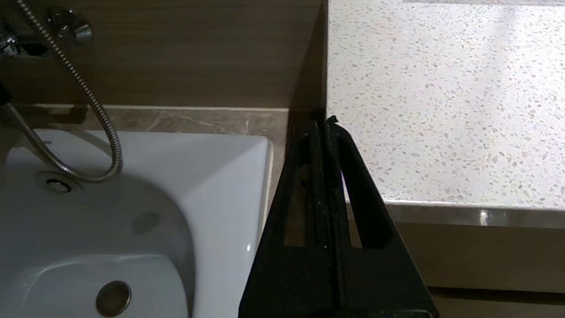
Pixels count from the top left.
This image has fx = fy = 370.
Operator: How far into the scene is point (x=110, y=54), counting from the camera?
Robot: 59.4 cm
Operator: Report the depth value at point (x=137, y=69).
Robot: 61.8 cm
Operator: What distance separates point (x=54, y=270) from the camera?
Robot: 89.8 cm
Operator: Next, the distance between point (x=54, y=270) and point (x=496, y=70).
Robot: 100.3 cm
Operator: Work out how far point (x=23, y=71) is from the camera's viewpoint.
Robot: 64.7 cm
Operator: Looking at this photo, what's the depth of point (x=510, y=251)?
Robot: 40.5 cm
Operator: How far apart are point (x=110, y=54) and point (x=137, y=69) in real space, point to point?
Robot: 4.6 cm
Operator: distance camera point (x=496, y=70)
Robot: 35.9 cm
